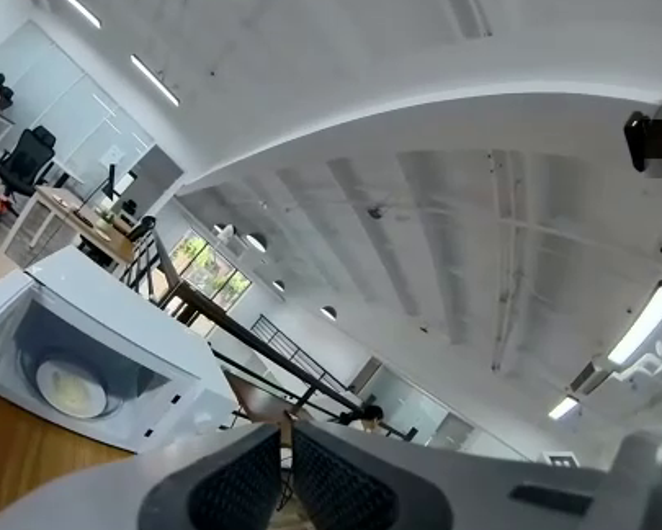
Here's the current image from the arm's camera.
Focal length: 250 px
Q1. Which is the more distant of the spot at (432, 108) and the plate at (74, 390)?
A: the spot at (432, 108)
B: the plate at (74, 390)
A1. A: the spot at (432, 108)

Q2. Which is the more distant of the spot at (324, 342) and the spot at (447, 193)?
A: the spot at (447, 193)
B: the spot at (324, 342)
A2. B: the spot at (324, 342)

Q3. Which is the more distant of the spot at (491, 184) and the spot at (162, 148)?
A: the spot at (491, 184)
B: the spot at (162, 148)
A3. B: the spot at (162, 148)

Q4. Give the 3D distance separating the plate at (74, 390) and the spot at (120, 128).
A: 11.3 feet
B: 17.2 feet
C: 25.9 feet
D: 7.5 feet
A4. B: 17.2 feet

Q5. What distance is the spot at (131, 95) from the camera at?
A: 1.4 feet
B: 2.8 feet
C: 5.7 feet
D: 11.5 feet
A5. D: 11.5 feet

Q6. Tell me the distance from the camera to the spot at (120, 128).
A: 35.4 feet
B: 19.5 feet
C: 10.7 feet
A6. C: 10.7 feet

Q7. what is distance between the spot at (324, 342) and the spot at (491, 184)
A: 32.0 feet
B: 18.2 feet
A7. B: 18.2 feet

